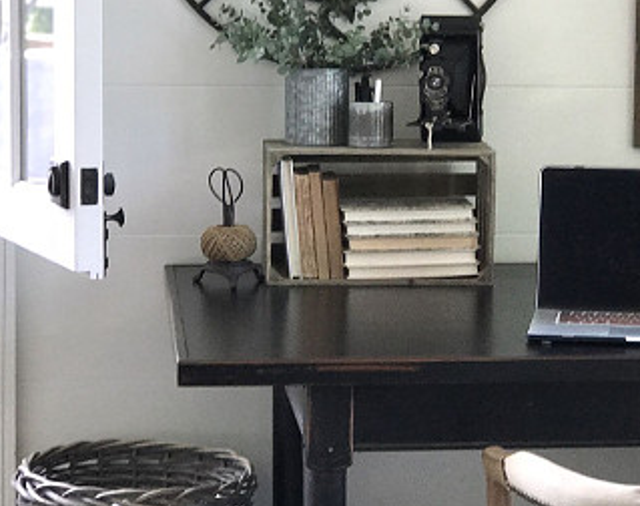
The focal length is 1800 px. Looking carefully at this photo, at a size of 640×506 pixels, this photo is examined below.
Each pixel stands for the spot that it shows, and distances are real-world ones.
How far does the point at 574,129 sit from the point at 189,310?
909 mm

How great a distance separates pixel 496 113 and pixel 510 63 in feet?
0.32

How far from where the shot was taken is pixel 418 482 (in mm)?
3441

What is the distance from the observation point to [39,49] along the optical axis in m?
2.91

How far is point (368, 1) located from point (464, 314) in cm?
70

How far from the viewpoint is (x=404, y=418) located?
2560mm

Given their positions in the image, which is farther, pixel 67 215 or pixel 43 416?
pixel 43 416

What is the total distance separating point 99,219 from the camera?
109 inches

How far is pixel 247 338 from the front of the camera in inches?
103

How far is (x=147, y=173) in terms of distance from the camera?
10.8ft

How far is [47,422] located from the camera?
11.1 ft

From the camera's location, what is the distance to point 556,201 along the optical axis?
110 inches

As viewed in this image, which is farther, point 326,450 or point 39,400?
point 39,400

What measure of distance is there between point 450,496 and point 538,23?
3.00 ft

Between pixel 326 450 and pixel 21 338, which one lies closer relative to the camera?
pixel 326 450

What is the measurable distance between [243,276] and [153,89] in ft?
1.36

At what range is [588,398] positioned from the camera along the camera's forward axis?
2.60 meters

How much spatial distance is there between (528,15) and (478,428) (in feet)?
3.34

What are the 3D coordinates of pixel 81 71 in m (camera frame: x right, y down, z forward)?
(-0.35, -0.27, 2.71)

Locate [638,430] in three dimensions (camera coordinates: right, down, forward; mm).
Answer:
(465, 260, 2619)

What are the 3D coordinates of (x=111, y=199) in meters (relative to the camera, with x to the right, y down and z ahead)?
(-0.38, -0.10, 3.31)
